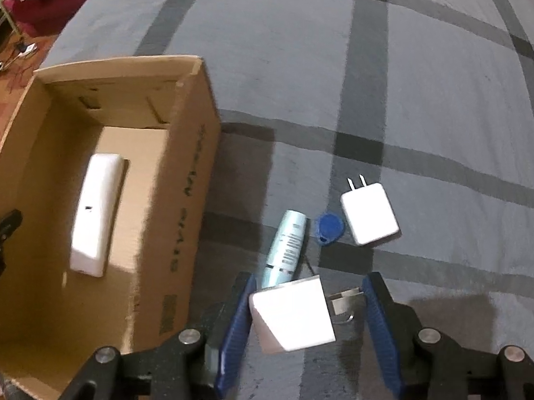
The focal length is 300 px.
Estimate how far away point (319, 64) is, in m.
0.336
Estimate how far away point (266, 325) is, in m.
0.104
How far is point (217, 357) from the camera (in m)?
0.069
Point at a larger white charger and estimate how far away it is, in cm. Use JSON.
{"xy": [369, 213], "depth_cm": 27.4}
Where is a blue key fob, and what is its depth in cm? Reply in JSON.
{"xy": [329, 228], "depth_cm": 28.5}
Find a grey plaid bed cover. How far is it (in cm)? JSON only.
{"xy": [435, 101], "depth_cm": 33.3}
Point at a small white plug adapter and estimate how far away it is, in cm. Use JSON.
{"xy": [292, 314], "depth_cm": 10.4}
